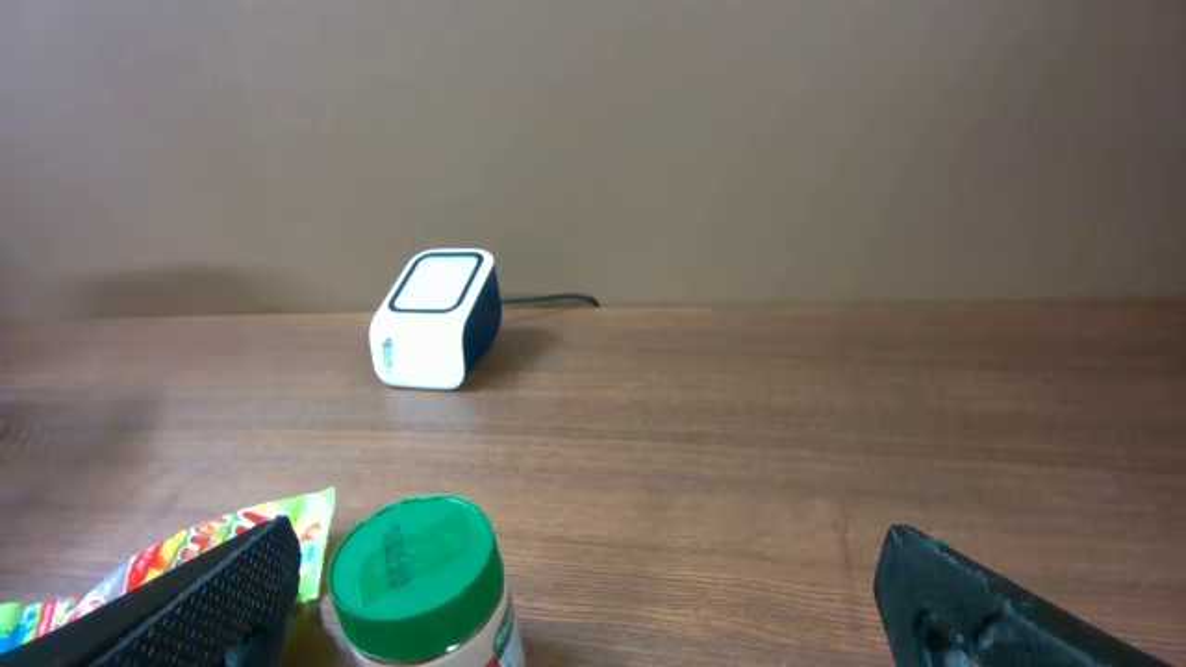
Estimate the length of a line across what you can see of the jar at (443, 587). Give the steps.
Actual span ≈ 5.9 cm
Edges: (338, 612), (503, 574)
Apparent span = √((503 - 338)² + (612 - 574)²) = 169 px
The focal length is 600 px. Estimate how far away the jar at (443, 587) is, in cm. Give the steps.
Depth = focal length · actual span / apparent span = 600 · 5.9 / 169 = 20.9 cm
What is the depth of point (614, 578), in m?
0.32
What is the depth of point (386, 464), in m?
0.43
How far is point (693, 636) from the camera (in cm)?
28.4
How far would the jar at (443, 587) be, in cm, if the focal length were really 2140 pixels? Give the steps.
Depth = focal length · actual span / apparent span = 2140 · 5.9 / 169 = 74.7 cm
